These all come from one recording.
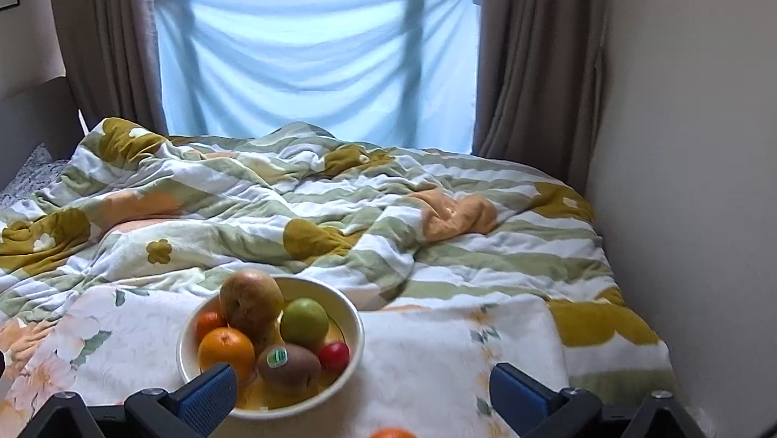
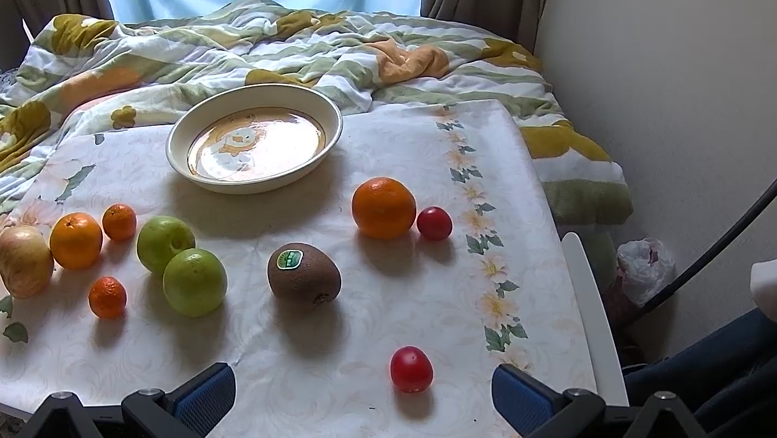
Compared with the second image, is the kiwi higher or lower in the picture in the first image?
lower
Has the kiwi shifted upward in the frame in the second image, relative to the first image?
yes
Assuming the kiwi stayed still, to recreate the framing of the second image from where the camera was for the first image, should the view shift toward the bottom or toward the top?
toward the bottom
